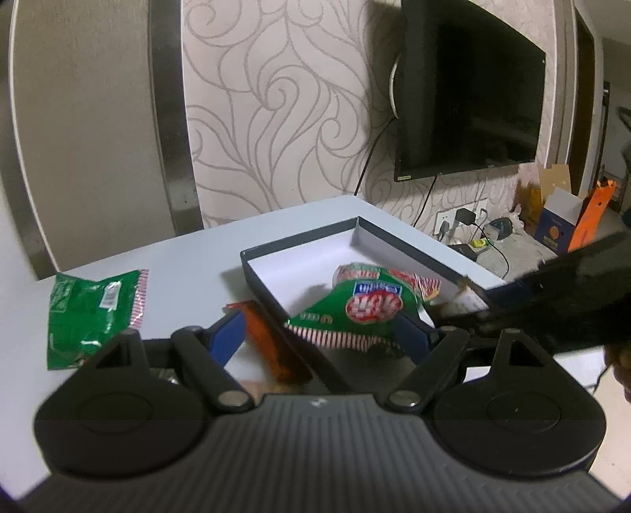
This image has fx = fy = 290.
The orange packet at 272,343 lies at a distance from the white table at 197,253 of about 0.22 m.
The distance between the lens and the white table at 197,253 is 0.40 m.
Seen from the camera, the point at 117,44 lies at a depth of 0.30 m.
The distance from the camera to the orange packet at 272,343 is 0.24 m.
